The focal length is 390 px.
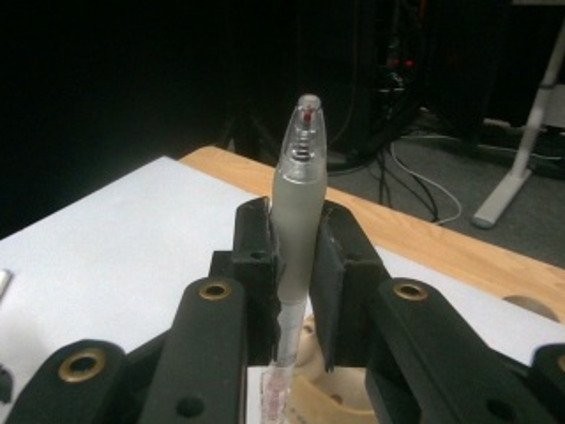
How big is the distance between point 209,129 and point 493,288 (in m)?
1.279

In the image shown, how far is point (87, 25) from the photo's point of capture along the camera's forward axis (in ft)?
3.246

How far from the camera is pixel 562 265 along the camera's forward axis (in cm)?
125.7

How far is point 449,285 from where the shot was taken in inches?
15.35

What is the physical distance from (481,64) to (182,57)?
3.776ft

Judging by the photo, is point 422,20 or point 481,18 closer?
point 481,18

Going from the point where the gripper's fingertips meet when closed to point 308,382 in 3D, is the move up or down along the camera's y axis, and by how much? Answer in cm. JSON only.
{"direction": "down", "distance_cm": 9.6}

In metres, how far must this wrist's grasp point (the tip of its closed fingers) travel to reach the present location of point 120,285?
0.354

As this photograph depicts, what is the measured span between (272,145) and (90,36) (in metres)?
0.846

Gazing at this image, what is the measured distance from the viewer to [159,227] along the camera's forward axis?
491mm

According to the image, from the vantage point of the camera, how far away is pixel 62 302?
0.393m

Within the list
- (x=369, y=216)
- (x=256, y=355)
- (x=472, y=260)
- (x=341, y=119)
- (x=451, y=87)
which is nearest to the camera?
(x=256, y=355)

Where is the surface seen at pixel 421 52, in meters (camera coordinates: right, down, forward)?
(0.662, -0.770, 1.899)

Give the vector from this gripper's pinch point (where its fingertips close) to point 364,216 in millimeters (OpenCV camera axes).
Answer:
(107, -1, 406)

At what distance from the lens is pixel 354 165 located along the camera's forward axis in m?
1.767

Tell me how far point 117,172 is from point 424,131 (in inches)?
60.98

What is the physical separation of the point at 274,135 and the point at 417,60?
2.760ft

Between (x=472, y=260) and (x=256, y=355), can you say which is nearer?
(x=256, y=355)

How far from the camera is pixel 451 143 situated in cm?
192.3

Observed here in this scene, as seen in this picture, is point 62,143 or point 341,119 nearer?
point 62,143

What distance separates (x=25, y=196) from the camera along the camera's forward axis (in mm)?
963

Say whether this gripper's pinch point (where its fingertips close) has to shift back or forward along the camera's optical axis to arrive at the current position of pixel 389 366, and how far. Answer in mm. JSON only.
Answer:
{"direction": "back", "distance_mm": 40}

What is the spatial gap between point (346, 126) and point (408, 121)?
57.4 centimetres

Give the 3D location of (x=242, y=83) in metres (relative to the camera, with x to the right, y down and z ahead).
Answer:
(-0.162, -0.515, 1.536)

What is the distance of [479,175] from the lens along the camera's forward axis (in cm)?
168.5

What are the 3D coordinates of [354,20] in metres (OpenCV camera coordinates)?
(0.251, -0.680, 1.381)

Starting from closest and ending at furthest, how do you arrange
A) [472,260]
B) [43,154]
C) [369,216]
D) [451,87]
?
[472,260], [369,216], [43,154], [451,87]
